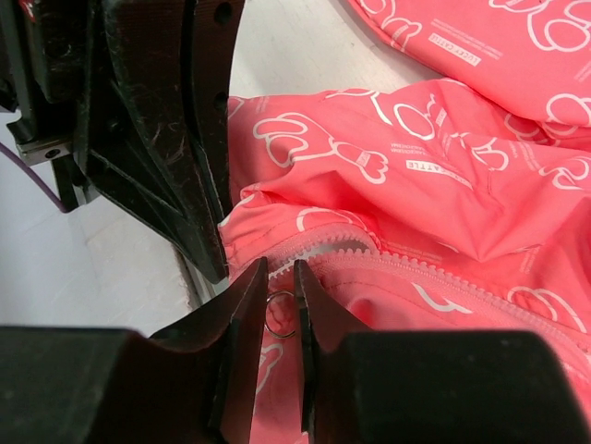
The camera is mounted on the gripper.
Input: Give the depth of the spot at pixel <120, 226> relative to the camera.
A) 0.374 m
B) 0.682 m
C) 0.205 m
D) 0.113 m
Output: A)
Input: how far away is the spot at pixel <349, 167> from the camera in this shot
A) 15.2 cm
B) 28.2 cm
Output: A)
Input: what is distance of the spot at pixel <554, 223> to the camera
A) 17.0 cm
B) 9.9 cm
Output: A)
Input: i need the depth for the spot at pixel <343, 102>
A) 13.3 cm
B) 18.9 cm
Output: B)
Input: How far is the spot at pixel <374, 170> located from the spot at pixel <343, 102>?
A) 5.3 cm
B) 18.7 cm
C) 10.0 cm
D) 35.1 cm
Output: A)
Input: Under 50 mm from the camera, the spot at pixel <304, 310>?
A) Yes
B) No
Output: B)
